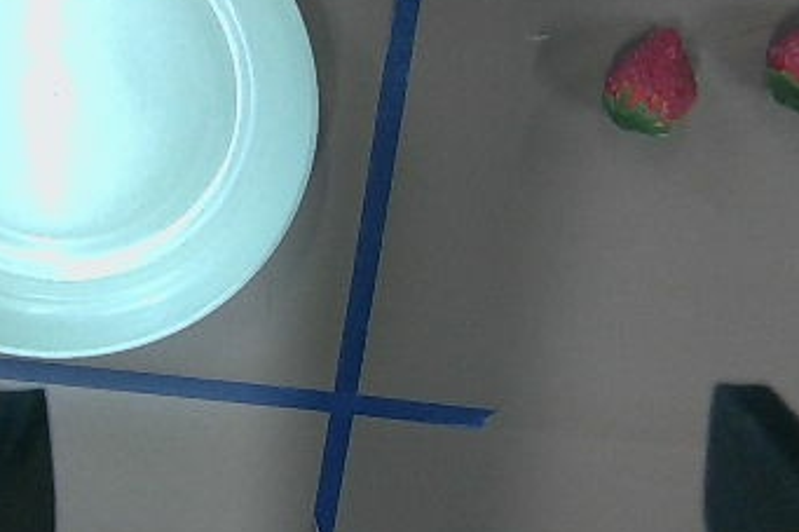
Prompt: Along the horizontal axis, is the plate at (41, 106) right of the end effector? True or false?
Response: false

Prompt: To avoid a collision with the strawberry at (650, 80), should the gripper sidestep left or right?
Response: left

